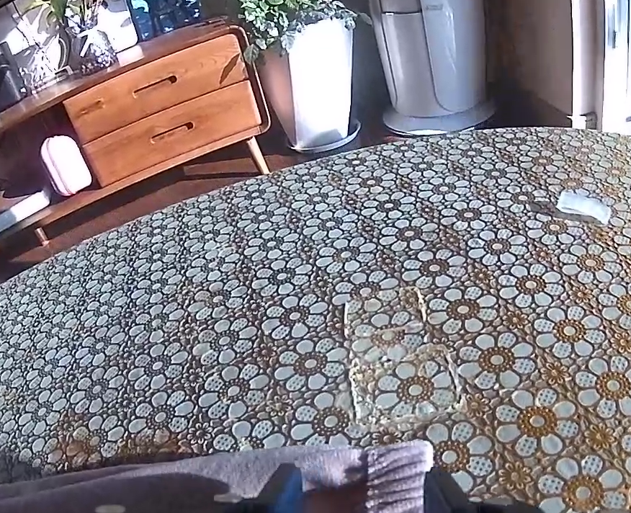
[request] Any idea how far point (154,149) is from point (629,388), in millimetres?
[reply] 1428 millimetres
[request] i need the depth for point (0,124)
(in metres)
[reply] 1.372 metres
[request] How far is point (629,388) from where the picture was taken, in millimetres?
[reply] 236 millimetres
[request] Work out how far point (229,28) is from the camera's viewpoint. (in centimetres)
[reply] 134.8 centimetres
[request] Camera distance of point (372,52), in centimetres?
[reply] 160.5 centimetres
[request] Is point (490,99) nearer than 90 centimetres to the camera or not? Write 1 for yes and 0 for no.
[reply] 0
